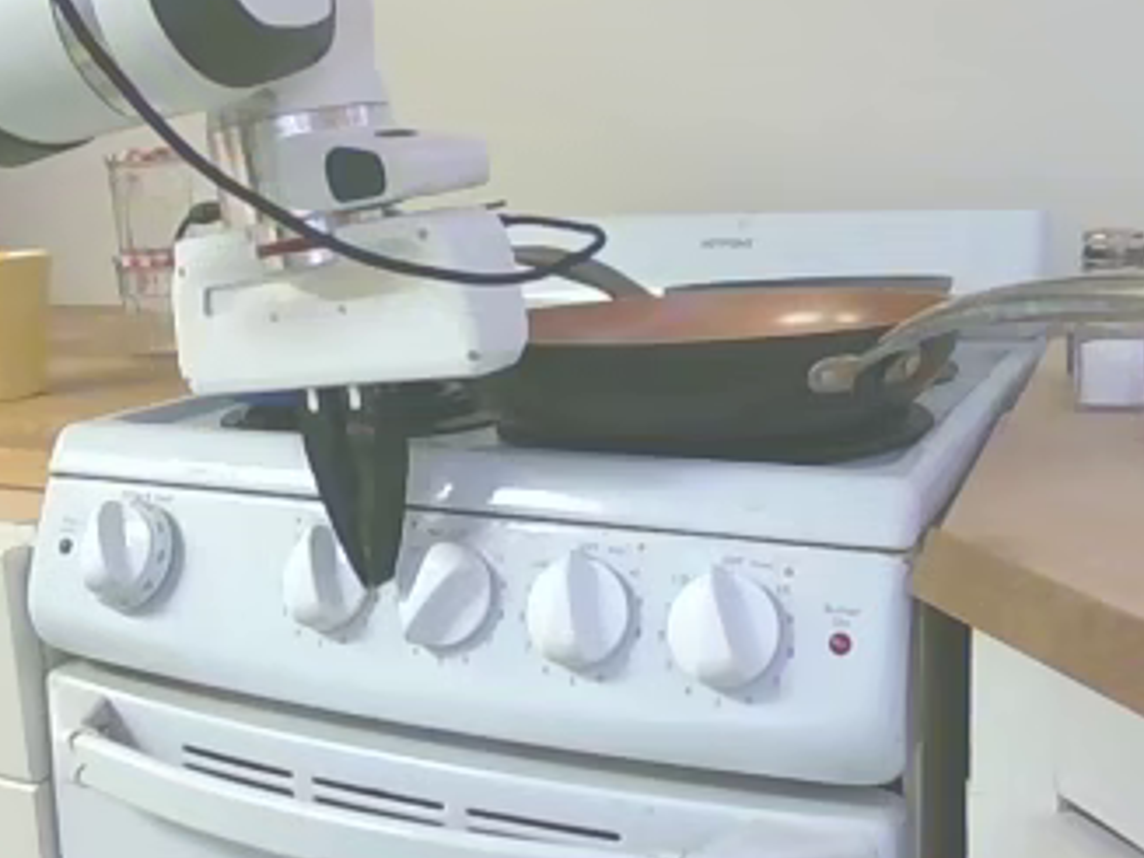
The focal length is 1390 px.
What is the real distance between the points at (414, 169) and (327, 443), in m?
0.151
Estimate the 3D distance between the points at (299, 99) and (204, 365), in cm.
15.9
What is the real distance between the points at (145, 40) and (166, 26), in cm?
1.1
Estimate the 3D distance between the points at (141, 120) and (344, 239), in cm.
10.0
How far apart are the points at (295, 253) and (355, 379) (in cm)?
6.5
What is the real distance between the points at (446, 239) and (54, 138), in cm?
17.0
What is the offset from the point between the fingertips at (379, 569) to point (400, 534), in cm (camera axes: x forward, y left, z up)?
-0.2, -1.0, 1.7
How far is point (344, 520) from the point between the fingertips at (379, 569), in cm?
3.0
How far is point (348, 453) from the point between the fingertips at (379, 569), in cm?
6.1
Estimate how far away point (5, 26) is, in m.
0.544
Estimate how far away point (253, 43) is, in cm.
53.7
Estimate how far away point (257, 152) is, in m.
0.612
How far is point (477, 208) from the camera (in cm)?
60.9
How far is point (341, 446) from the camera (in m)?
0.656
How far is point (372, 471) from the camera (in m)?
0.645
